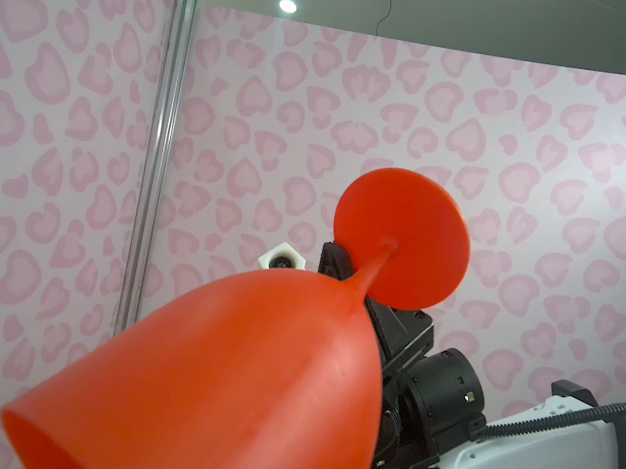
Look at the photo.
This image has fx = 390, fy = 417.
Compute the norm of the vector from the surface at (462, 303) to the surface at (417, 297). Answer in inches.

23.2

please estimate depth for the surface at (462, 303)
Answer in inches.

28.9

How far off is the surface at (122, 214) from whoever took this picture? Answer in inches.

29.3

